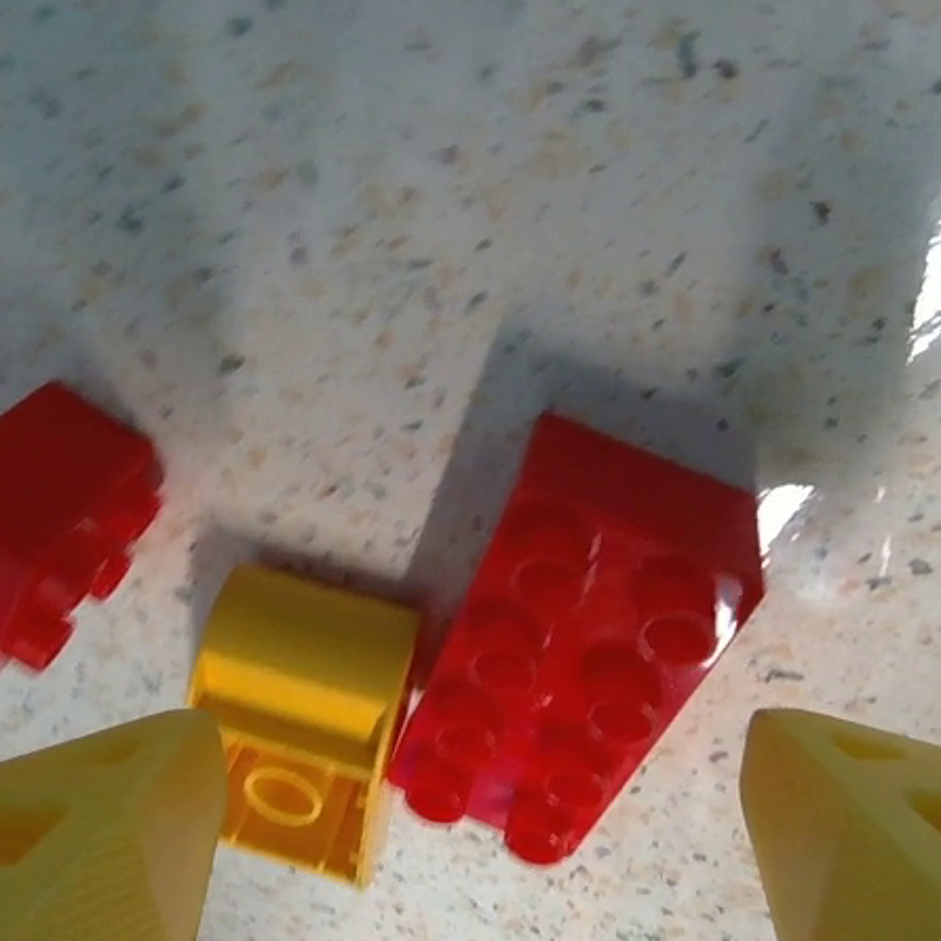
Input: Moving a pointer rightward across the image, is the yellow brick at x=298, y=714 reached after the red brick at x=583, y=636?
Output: no
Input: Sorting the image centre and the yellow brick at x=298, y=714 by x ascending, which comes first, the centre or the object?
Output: the object
